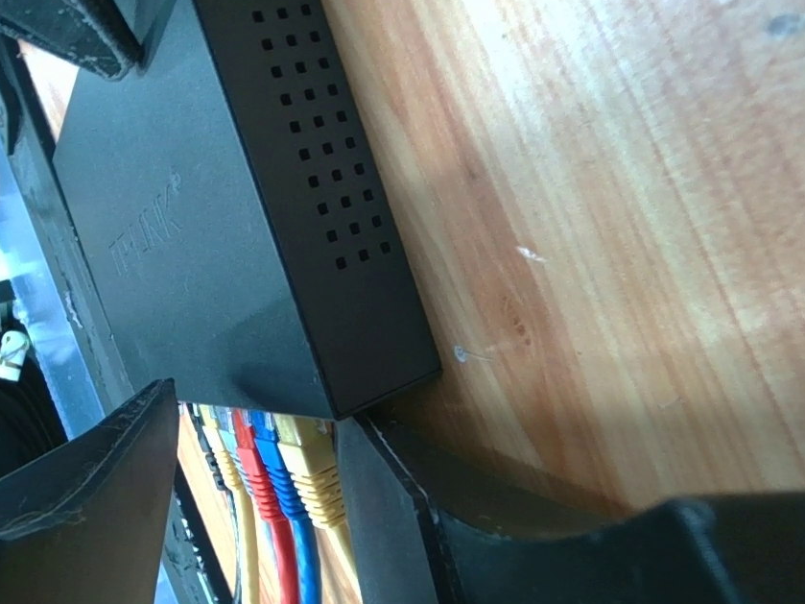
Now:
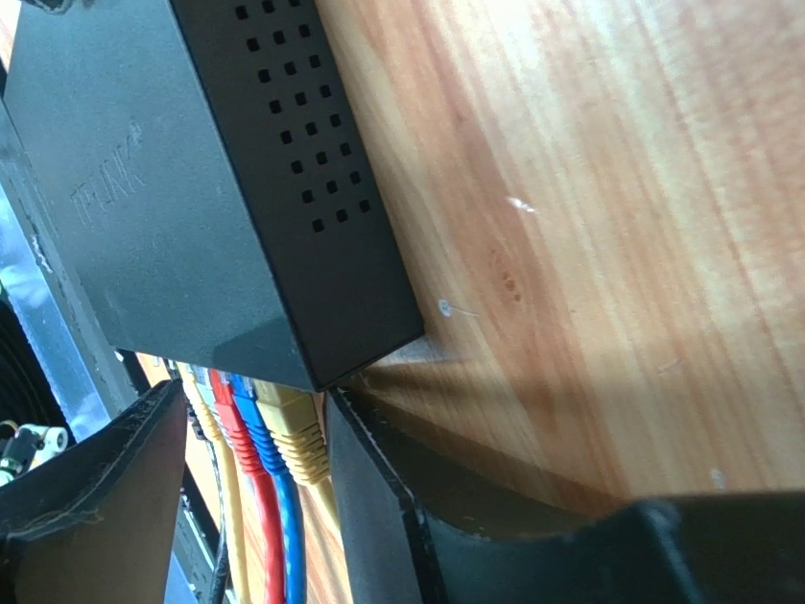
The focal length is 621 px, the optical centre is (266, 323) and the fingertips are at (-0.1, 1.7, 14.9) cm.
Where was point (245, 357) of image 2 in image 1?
[267, 392]
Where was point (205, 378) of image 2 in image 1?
[229, 423]
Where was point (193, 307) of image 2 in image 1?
[220, 347]
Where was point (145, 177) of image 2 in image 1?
[181, 222]
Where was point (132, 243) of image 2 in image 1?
[165, 288]
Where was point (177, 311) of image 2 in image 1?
[204, 352]
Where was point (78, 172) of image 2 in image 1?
[118, 223]
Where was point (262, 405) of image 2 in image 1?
[283, 447]
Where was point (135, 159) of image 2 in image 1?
[173, 206]
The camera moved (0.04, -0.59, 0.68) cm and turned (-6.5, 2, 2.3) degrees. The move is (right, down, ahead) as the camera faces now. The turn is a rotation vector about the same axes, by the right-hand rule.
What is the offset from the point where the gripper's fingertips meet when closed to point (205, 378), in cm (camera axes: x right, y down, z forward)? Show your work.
In image 1: (229, 423)
Lens distortion: small
With the camera's turn undone = (229, 423) rotated by (6.5, -2, -2.3) degrees = (210, 354)
Shift in y = 354 - 378 = -24 px
Pixels from centre = 354 - 323 = 31 px
Depth = (focal length · move down - pixels from centre · move ahead) / shift = (621 · (-0.59) - 31 · 0.68) / (-24) = (-366.39 - 21.08) / (-24) = -387.47 / (-24) = 16.1 cm
Right of the camera = (x - centre x) · depth / focal length = (205 - 266) · 16.1 / 621 = -1.6 cm
Down from the camera = (y - centre y) · depth / focal length = (378 - 323) · 16.1 / 621 = 1.4 cm
Offset = (right, down, depth) - fingertips = (-1.6, 1.4, 16.1) - (-0.1, 1.7, 14.9) = (-1.5, -0.3, 1.2) cm
Between the fingers? maybe
